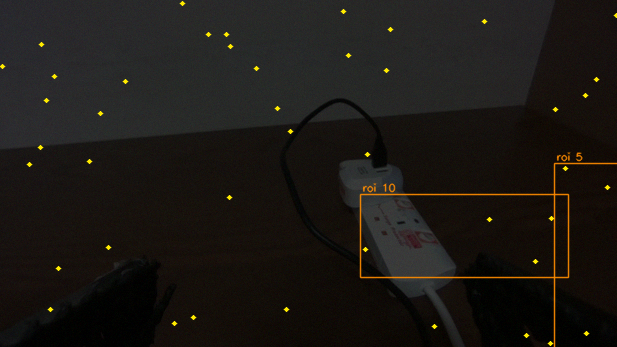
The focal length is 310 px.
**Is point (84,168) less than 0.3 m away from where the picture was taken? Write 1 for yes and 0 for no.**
0

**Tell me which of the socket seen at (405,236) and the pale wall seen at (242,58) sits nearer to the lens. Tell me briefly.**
Pretty sure it's the socket.

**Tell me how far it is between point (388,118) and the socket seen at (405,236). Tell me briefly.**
About 0.379 m.

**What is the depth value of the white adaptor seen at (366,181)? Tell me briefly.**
Its depth is about 0.339 m.

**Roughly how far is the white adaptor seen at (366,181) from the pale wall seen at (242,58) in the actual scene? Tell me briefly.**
It comes to 0.351 m.

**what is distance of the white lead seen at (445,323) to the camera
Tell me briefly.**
It's 0.240 m away.

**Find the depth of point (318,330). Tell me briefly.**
The depth is 0.254 m.

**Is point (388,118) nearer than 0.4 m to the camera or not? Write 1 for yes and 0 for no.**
0

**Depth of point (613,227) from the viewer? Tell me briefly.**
Point (613,227) sits about 0.341 m away.

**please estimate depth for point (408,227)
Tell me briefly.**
Point (408,227) sits about 0.315 m away.

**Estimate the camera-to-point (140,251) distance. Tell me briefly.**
It's roughly 0.339 m from the lens.

